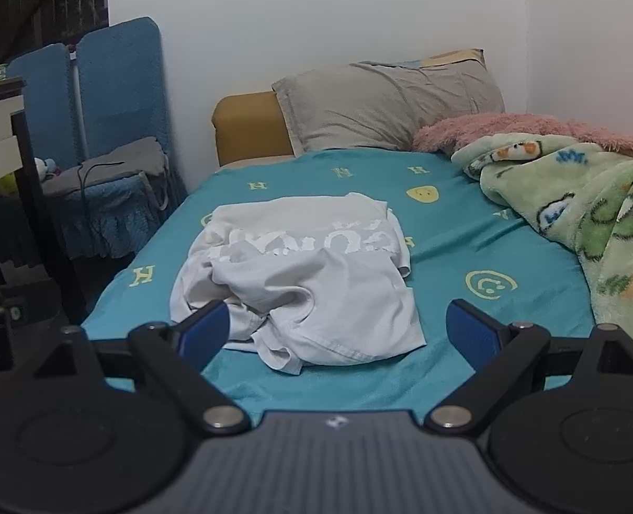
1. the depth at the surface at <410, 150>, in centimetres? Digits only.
104.7
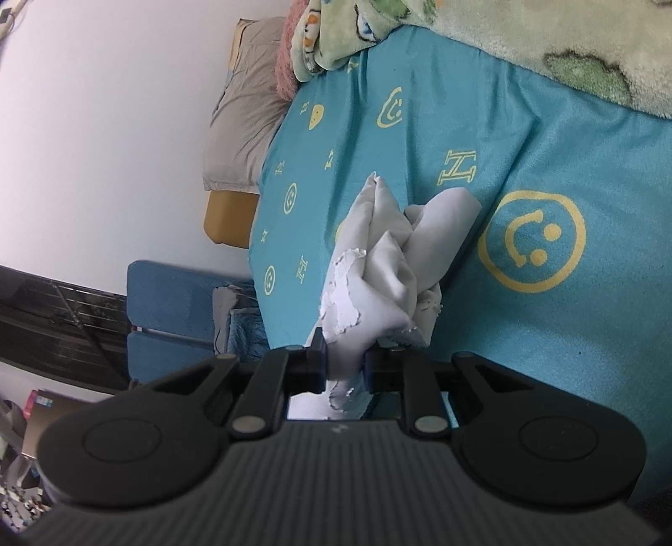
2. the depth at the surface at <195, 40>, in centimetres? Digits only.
90.0
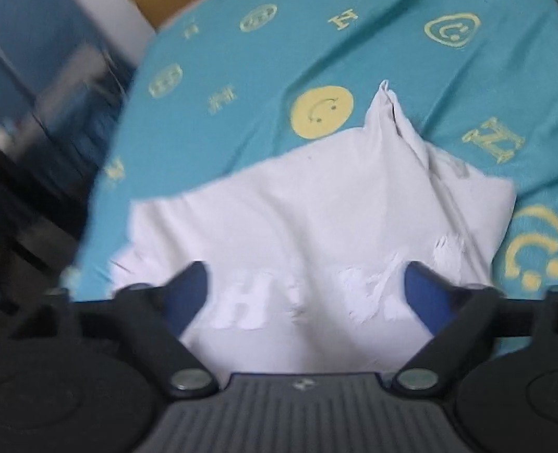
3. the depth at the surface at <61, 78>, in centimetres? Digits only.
111.0
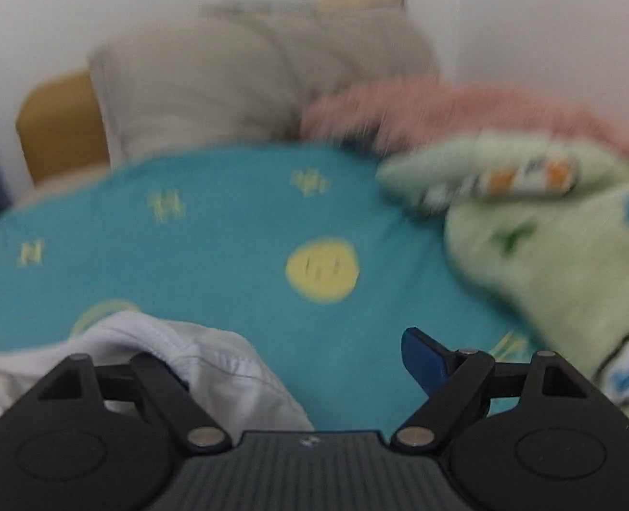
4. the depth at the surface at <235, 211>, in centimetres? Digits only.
41.7
